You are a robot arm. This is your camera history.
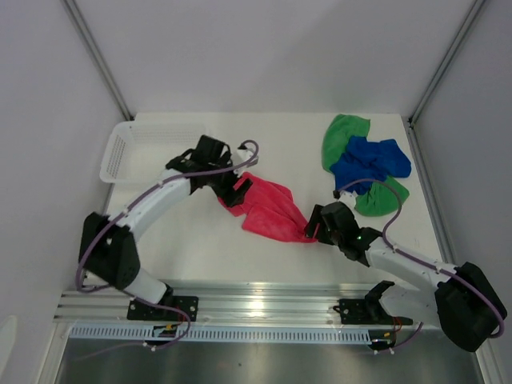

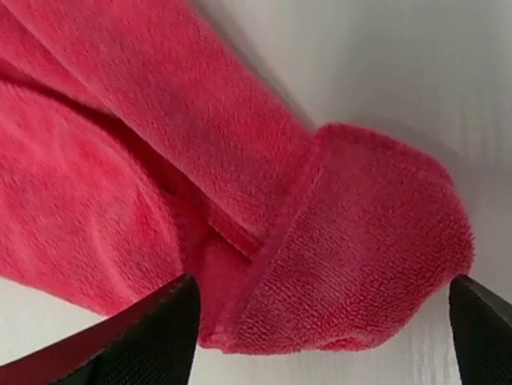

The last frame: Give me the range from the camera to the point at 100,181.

That's 222 mm.

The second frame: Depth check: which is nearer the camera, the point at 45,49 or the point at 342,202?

The point at 342,202 is nearer.

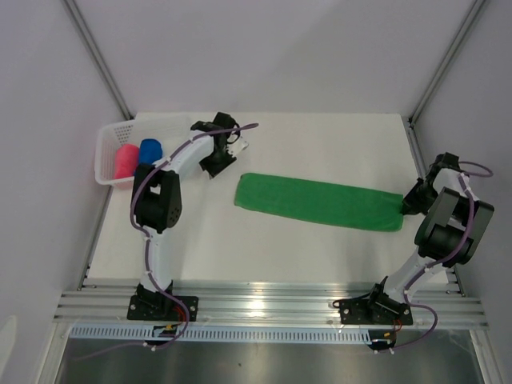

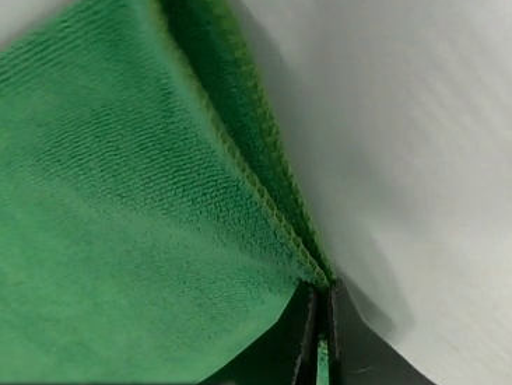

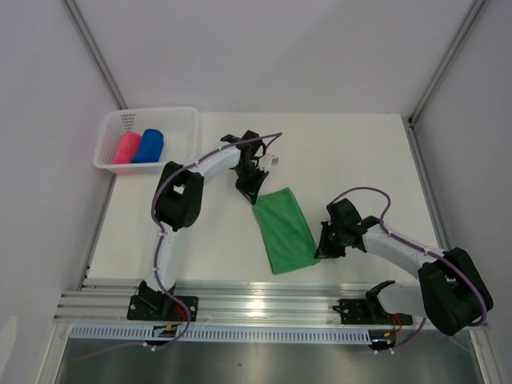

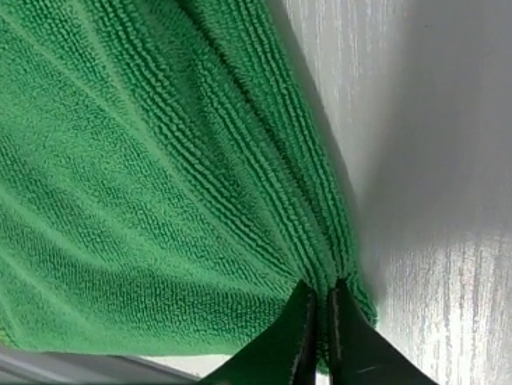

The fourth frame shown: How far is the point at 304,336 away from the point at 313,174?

I get 61 mm.

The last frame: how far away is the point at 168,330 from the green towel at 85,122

It comes to 70 mm.

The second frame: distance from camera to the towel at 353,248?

Depth: 158 mm.

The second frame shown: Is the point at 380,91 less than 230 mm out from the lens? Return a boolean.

true

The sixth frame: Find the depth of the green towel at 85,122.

It's 144 mm away.

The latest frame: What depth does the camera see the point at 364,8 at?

The depth is 104 mm.

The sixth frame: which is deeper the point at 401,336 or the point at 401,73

That's the point at 401,336.

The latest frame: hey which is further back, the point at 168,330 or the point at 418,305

The more distant is the point at 168,330.

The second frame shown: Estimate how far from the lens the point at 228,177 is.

The depth is 181 mm.

